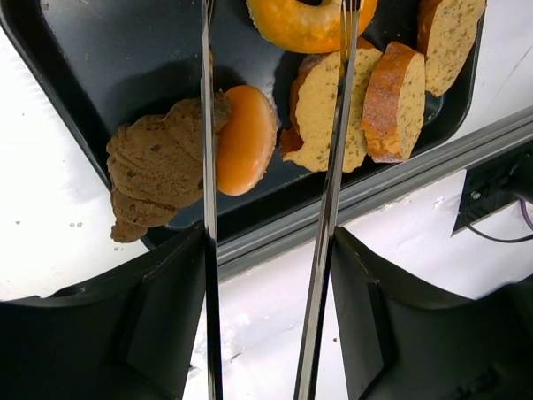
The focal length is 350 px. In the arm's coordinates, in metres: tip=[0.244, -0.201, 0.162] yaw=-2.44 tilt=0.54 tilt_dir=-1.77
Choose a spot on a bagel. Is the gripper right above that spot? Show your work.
Bagel: pixel (295, 26)
Spot straight below the gripper: (192, 117)
Error right in the picture ≈ 0.066 m
Error up in the picture ≈ 0.064 m
Picture right, in the arm's axes = (cos(yaw), sin(yaw)) = (cos(-2.44), sin(-2.44)) = (-0.764, -0.645)
Picture up, in the arm's axes = (-sin(yaw), cos(yaw)) = (0.645, -0.764)
Move = error right * picture right + error up * picture up = 0.066 * (-0.764, -0.645) + 0.064 * (0.645, -0.764) = (-0.009, -0.091) m
Target = tip + move = (0.244, -0.201) + (-0.009, -0.091) = (0.235, -0.292) m
Length of the move = sqrt((-0.009)^2 + (-0.091)^2) = 0.091 m
Lined up (within 0.02 m)? 0.091 >= 0.02, so no
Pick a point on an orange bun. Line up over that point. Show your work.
Orange bun: pixel (248, 136)
Spot straight below the gripper: (192, 117)
Error right in the picture ≈ 0.028 m
Error up in the picture ≈ -0.003 m
Picture right, in the arm's axes = (cos(yaw), sin(yaw)) = (cos(-2.44), sin(-2.44)) = (-0.764, -0.645)
Picture up, in the arm's axes = (-sin(yaw), cos(yaw)) = (0.645, -0.764)
Move = error right * picture right + error up * picture up = 0.028 * (-0.764, -0.645) + (-0.003) * (0.645, -0.764) = (-0.023, -0.016) m
Target = tip + move = (0.244, -0.201) + (-0.023, -0.016) = (0.221, -0.217) m
Length of the move = sqrt((-0.023)^2 + (-0.016)^2) = 0.028 m
Already lined up (within 0.02 m)? 0.028 >= 0.02, so no
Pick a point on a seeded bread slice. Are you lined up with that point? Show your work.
Seeded bread slice: pixel (451, 11)
Spot straight below the gripper: (192, 117)
Error right in the picture ≈ 0.197 m
Error up in the picture ≈ 0.070 m
Picture right, in the arm's axes = (cos(yaw), sin(yaw)) = (cos(-2.44), sin(-2.44)) = (-0.764, -0.645)
Picture up, in the arm's axes = (-sin(yaw), cos(yaw)) = (0.645, -0.764)
Move = error right * picture right + error up * picture up = 0.197 * (-0.764, -0.645) + 0.070 * (0.645, -0.764) = (-0.105, -0.181) m
Target = tip + move = (0.244, -0.201) + (-0.105, -0.181) = (0.139, -0.382) m
Length of the move = sqrt((-0.105)^2 + (-0.181)^2) = 0.209 m
Lined up (within 0.02 m)? 0.209 >= 0.02, so no
